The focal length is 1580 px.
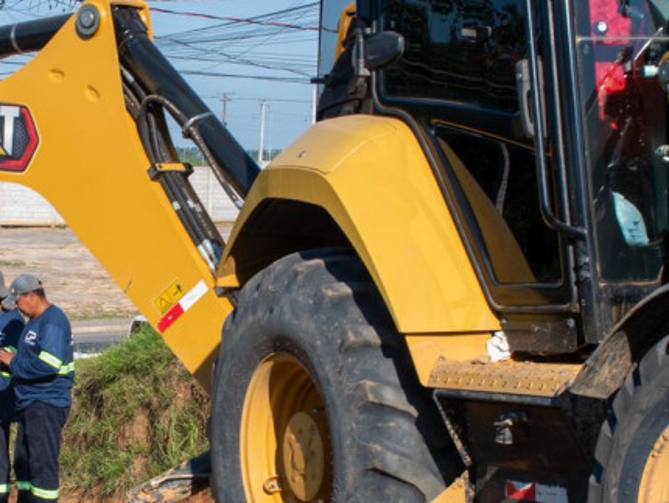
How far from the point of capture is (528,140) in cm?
526

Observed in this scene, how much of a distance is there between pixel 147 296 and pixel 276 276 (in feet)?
4.04

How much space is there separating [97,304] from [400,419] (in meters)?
31.2

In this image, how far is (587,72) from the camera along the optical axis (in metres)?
5.02

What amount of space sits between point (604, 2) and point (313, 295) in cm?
140

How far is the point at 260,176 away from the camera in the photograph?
20.2 ft

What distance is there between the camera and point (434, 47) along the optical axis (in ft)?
18.9

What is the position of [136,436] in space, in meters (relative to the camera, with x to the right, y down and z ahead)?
(-1.60, 1.50, 12.67)

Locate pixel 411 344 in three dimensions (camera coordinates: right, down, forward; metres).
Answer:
(0.25, 0.31, 5.27)

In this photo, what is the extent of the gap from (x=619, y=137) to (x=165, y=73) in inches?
105

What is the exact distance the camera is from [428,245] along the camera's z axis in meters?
5.48

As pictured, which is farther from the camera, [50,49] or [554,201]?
[50,49]

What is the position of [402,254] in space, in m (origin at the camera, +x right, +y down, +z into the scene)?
(0.23, 0.01, 5.44)

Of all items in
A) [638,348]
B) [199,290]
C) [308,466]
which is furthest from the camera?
[199,290]

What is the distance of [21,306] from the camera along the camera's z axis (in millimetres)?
10295

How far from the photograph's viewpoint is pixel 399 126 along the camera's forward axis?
5.85 meters

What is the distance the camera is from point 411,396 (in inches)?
212

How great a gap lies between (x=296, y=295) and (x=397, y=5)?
1.16m

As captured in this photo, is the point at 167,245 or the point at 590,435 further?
the point at 167,245

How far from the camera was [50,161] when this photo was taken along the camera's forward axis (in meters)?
7.33

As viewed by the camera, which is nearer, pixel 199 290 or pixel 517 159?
pixel 517 159

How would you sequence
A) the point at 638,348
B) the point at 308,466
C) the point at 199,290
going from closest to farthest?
the point at 638,348
the point at 308,466
the point at 199,290

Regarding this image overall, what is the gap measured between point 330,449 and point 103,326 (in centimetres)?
2659
